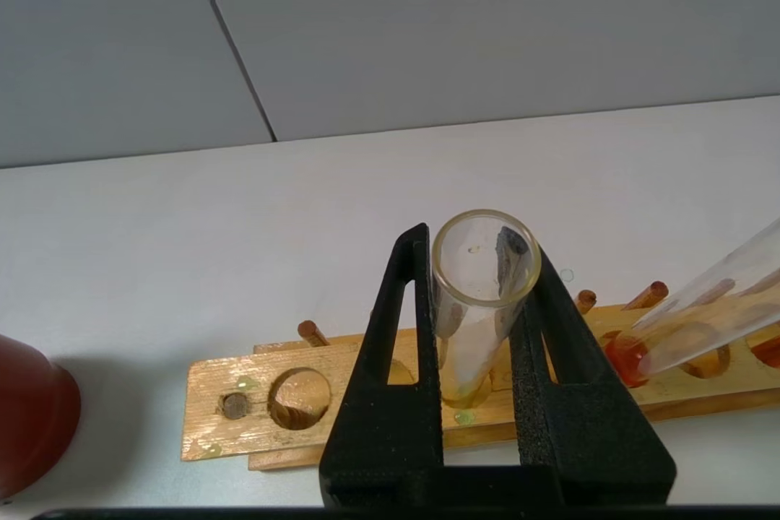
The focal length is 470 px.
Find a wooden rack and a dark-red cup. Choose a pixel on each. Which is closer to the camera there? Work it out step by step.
Wooden rack: pixel (258, 375), depth ≈ 17.4 cm
Dark-red cup: pixel (12, 418), depth ≈ 20.8 cm
Compare the depths: 17.4 < 20.8
Closer to the camera: wooden rack
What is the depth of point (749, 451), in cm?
23.8
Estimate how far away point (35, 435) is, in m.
0.22
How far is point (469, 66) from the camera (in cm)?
29.9
